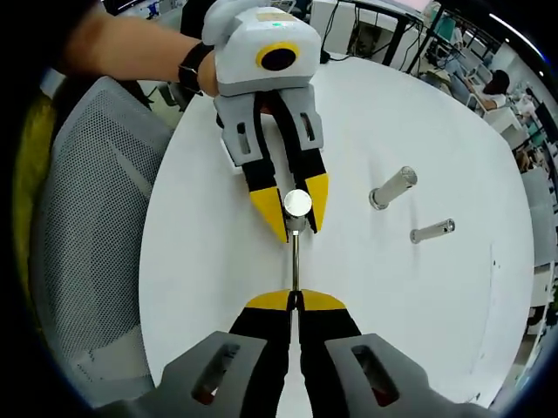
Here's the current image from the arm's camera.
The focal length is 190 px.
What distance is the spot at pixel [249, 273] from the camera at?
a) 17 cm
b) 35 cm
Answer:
a) 17 cm
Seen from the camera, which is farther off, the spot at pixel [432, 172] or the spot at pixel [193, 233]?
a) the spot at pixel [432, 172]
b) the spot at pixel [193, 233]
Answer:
a) the spot at pixel [432, 172]
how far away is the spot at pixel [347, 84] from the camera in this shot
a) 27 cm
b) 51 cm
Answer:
a) 27 cm
